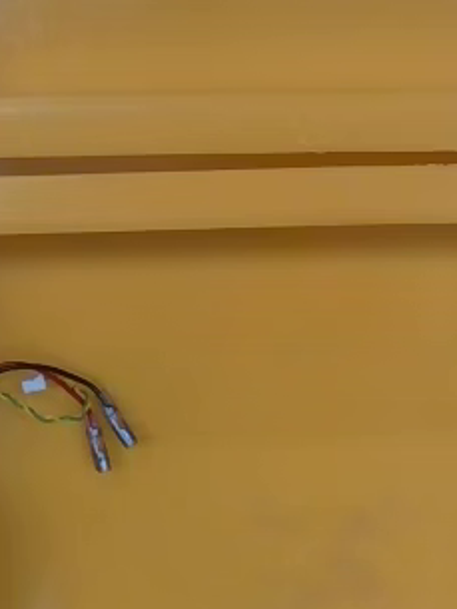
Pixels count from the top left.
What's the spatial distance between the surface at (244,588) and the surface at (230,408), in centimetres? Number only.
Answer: 7.3
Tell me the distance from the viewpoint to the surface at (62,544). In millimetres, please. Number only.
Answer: 299
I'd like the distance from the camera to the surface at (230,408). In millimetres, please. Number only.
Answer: 285
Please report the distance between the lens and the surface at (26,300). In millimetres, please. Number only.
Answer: 284
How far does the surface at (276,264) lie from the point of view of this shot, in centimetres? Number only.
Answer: 27.5
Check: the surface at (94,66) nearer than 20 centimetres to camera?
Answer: No.
